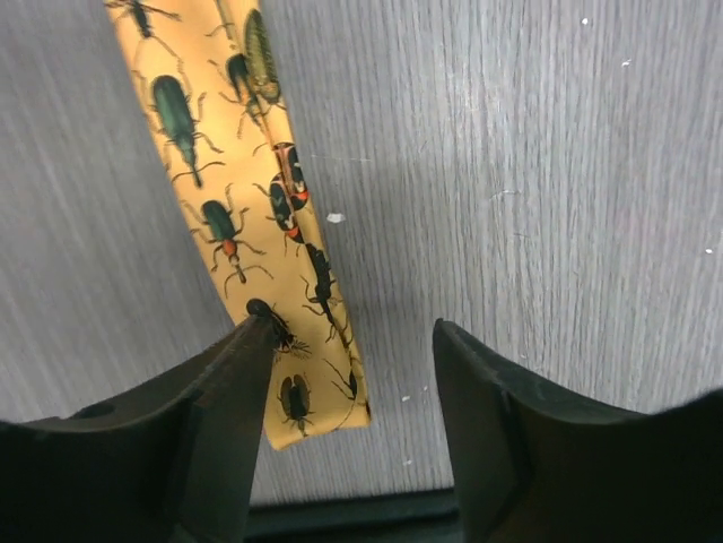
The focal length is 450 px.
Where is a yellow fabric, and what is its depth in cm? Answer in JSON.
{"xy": [197, 55], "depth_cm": 11.6}
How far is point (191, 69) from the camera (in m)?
0.116
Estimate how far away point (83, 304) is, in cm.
16.4
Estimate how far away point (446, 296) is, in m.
0.164
